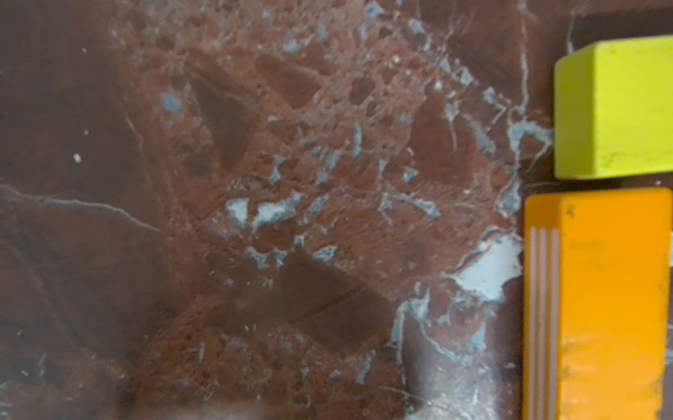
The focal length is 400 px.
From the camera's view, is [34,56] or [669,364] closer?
[34,56]

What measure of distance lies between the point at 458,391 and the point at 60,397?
111 mm

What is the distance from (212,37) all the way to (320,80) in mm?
29

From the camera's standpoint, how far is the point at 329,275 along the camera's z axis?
10.8 cm

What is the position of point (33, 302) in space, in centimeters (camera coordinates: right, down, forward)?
(-8.0, 2.3, 9.3)

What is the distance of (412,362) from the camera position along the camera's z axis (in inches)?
4.47

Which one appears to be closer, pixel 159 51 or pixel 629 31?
pixel 159 51

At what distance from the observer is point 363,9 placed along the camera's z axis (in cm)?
10.8

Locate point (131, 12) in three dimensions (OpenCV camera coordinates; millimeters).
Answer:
(-51, -45, 96)

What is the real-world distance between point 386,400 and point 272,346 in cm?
3.6

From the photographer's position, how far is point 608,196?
0.350 feet

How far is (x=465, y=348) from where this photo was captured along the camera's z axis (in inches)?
4.57

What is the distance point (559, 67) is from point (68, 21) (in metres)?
0.123

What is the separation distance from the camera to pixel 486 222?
116 millimetres

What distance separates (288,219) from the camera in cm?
10.6

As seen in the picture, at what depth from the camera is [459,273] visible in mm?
115

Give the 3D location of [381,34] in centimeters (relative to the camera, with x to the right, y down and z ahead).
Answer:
(1.0, -4.1, 10.9)

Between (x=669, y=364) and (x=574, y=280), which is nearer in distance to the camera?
(x=574, y=280)

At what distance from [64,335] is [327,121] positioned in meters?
0.087

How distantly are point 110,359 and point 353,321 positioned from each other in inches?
2.63

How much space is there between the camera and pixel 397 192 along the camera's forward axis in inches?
4.37
